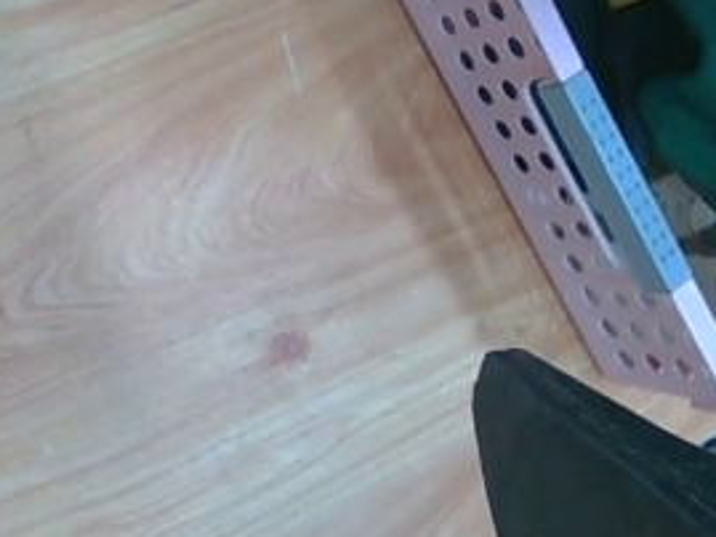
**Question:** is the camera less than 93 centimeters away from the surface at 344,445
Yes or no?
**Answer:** yes

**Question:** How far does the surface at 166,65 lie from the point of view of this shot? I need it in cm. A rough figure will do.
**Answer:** about 40 centimeters

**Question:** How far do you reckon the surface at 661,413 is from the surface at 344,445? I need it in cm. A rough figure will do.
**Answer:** about 15 centimeters

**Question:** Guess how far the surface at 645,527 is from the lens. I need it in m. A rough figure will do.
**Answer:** about 0.10 meters

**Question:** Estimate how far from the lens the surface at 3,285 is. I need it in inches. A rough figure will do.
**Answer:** about 15 inches

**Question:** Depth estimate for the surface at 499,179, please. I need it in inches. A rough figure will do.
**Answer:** about 18 inches

